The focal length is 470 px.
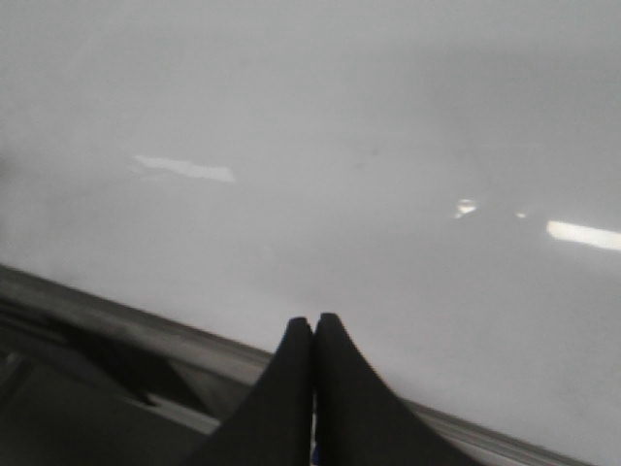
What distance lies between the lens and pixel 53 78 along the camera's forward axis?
0.264 meters

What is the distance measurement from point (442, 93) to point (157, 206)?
15.4 centimetres

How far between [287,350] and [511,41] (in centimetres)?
15.8

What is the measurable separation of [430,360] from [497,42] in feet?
0.449

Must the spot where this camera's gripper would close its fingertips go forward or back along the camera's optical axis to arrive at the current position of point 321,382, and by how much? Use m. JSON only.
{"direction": "back", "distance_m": 0.026}

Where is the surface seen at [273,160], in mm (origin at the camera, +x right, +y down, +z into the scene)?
(-20, -30, 228)

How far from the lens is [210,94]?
0.235 metres

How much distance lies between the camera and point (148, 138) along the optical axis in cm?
24.9

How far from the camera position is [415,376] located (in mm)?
216

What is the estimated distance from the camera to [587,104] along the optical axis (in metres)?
0.182

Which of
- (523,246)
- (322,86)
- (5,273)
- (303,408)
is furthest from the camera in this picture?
(5,273)

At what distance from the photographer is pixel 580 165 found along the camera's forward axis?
0.604 feet

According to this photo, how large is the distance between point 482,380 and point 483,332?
2.1 centimetres

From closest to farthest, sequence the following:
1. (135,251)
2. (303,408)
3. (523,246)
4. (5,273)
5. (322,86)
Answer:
(303,408)
(523,246)
(322,86)
(135,251)
(5,273)

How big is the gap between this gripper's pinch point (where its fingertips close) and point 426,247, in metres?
0.105

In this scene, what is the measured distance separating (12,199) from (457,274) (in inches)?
10.02

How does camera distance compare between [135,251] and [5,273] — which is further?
[5,273]

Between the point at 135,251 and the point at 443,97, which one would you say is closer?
the point at 443,97

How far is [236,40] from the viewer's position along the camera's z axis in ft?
0.746

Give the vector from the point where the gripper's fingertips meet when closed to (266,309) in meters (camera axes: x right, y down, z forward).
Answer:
(-0.025, 0.012, 0.122)

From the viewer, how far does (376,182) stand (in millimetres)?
212

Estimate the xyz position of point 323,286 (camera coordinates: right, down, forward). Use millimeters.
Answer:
(4, 31, 227)

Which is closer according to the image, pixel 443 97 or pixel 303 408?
pixel 303 408

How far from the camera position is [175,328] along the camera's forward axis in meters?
0.256

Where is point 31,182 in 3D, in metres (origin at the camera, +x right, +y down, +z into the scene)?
(-0.163, -0.024, 0.276)

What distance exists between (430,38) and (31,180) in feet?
0.757

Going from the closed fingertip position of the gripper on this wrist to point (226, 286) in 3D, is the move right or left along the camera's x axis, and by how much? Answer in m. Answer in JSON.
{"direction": "left", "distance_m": 0.046}
